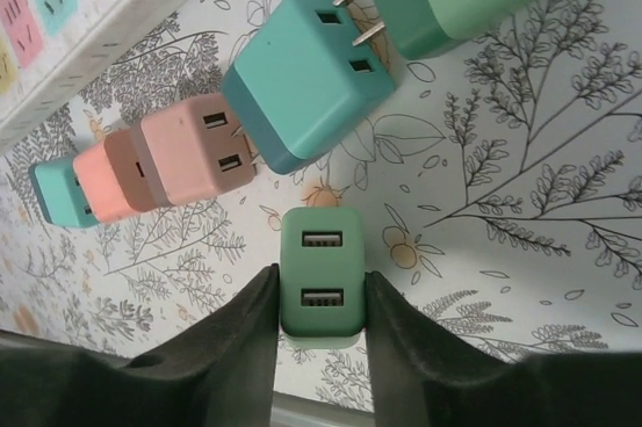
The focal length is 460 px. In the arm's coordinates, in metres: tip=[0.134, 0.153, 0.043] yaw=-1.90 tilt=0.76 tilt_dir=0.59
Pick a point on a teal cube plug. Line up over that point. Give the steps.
Teal cube plug: pixel (302, 84)
Spot straight below the gripper: (377, 240)
Offset right in the image ~ -0.013 m
Offset up in the image ~ 0.060 m
Image right, in the arm's axes = (cos(yaw), sin(yaw)) = (cos(-1.90), sin(-1.90)) = (-0.323, -0.946)
Image up, in the arm's axes = (-sin(yaw), cos(yaw)) = (0.946, -0.323)
Move = offset right * image right + offset up * image up = -0.013 * (-0.323, -0.946) + 0.060 * (0.946, -0.323) = (0.061, -0.007) m
Target = tip + move = (0.134, 0.153) + (0.061, -0.007) = (0.195, 0.146) m
Length of the move = sqrt(0.061**2 + (-0.007)**2) = 0.061 m
Lined up before moving (within 0.02 m)? 0.061 >= 0.02, so no
